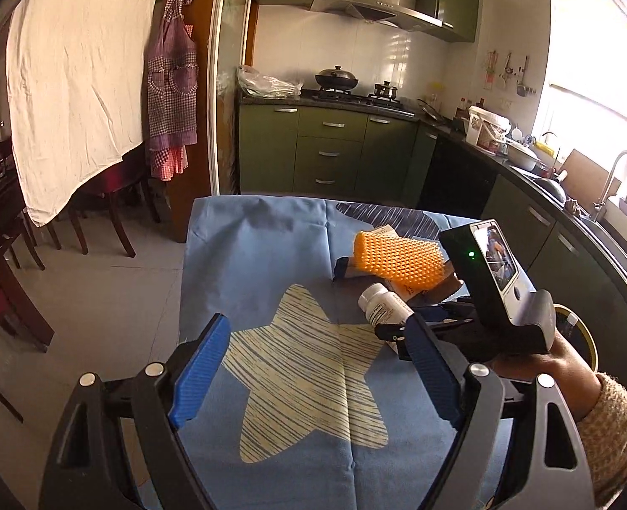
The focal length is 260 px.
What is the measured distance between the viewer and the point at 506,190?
90.3cm

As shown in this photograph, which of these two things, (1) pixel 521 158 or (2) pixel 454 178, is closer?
(1) pixel 521 158

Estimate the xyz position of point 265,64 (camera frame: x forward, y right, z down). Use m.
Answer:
(1.689, -0.405, -1.576)

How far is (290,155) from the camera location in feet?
5.696

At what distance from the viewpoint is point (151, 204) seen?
1517mm

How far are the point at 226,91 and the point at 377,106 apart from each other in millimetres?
1045

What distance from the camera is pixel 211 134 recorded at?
104.6cm

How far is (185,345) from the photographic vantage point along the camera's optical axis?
0.287 feet

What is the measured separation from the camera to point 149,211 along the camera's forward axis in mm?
1700

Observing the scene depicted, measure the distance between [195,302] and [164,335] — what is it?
92.0cm

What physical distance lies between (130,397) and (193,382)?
2.5cm

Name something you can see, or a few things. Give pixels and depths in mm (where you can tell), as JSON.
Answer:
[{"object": "hanging white sheet", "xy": [75, 84]}, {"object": "bottle", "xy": [382, 305], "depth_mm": 292}]

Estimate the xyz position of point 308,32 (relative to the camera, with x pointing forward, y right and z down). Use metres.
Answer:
(1.535, -0.050, -1.824)

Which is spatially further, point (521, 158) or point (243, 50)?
point (243, 50)

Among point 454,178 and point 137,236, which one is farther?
point 137,236

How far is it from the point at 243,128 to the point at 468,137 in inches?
56.04

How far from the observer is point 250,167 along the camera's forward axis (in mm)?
1769

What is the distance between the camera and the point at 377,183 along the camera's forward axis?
1.940 m
